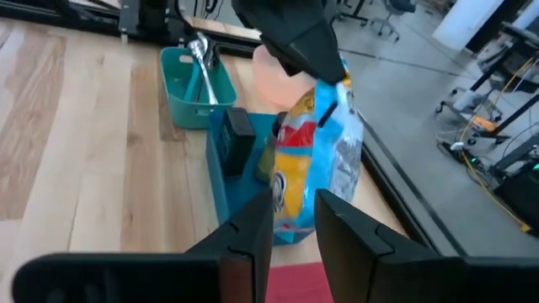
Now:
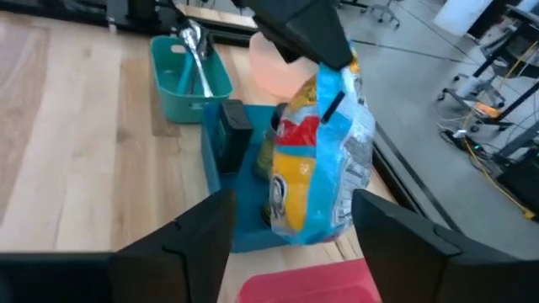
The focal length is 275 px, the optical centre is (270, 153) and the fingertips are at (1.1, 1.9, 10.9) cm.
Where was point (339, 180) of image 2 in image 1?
[332, 175]
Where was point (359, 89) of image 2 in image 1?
[350, 101]
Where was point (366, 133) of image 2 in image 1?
[356, 138]
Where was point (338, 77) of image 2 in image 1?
[333, 90]
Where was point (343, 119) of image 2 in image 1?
[336, 125]
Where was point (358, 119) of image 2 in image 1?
[349, 126]
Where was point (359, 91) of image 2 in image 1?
[350, 102]
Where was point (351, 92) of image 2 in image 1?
[344, 103]
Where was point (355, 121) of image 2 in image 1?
[346, 127]
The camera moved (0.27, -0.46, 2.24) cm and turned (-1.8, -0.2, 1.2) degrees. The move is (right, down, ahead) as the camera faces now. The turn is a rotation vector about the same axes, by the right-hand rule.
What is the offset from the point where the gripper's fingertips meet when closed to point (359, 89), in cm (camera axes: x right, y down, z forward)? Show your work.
In image 1: (350, 101)
Lens distortion: small
Corrected for the turn = (350, 101) rotated by (1.8, 0.2, -1.2) degrees = (350, 90)
Parallax in x = 350 - 359 = -9 px, too small to triangulate
Estimated depth ≈ 13.0 cm
Right of the camera = (x - centre x) × depth / focal length = (359 - 270) × 13.0 / 275 = 4.2 cm
Down from the camera = (y - centre y) × depth / focal length = (89 - 153) × 13.0 / 275 = -3.0 cm
From the fingertips = (right, down, depth) - fingertips = (4.2, -3.0, 13.0) - (1.1, 1.9, 10.9) = (3.1, -4.9, 2.1) cm
Would the fingertips close on that exact spot? no
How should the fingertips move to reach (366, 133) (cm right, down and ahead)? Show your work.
In image 1: (356, 138)
Lens distortion: small
Corrected for the turn = (356, 138) rotated by (1.8, 0.2, -1.2) degrees = (357, 127)
Parallax in x = 357 - 366 = -9 px, too small to triangulate
Estimated depth ≈ 12.3 cm
Right of the camera = (x - centre x) × depth / focal length = (366 - 270) × 12.3 / 275 = 4.3 cm
Down from the camera = (y - centre y) × depth / focal length = (133 - 153) × 12.3 / 275 = -0.9 cm
From the fingertips = (right, down, depth) - fingertips = (4.3, -0.9, 12.3) - (1.1, 1.9, 10.9) = (3.2, -2.8, 1.4) cm
Would the fingertips close on that exact spot? no
